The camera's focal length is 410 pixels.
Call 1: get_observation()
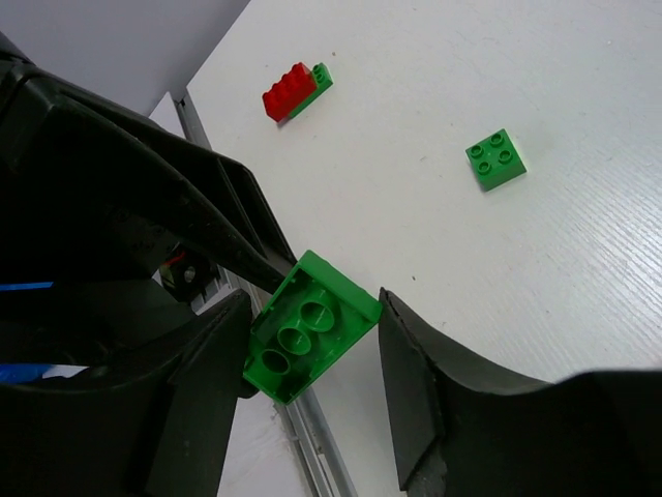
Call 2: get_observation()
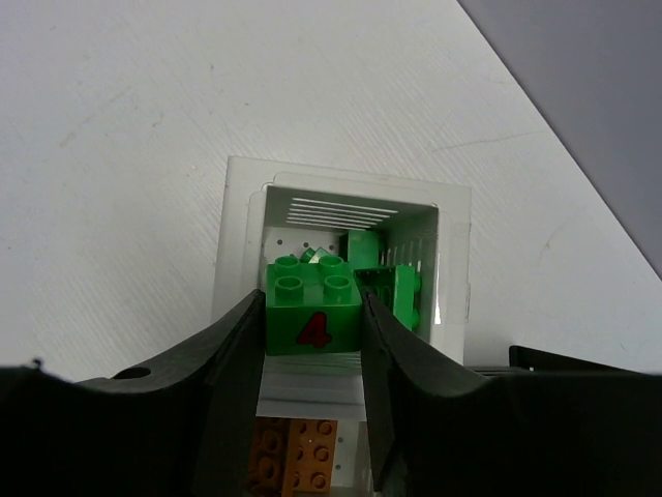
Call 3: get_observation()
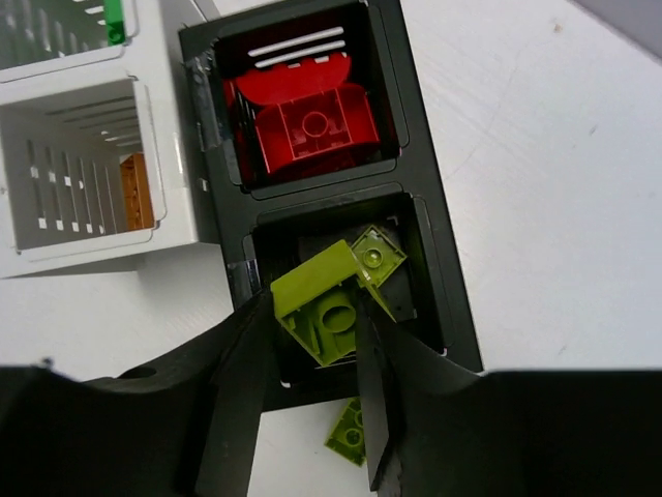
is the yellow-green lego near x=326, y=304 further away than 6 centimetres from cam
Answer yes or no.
yes
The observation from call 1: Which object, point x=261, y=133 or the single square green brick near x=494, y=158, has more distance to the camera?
Looks like point x=261, y=133.
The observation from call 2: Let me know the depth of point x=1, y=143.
Roughly 27.2 centimetres from the viewpoint.
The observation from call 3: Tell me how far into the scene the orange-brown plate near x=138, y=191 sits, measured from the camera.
About 28.2 centimetres.
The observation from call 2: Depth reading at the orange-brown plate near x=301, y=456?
It's 24.6 centimetres away.
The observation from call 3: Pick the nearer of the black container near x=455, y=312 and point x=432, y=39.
Pretty sure it's the black container near x=455, y=312.
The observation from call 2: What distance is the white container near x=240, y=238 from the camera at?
Around 16.3 centimetres.
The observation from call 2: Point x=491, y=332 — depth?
31.2 centimetres.
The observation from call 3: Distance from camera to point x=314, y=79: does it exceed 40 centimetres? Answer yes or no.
no
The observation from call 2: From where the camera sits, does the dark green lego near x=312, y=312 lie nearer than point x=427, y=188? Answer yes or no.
yes
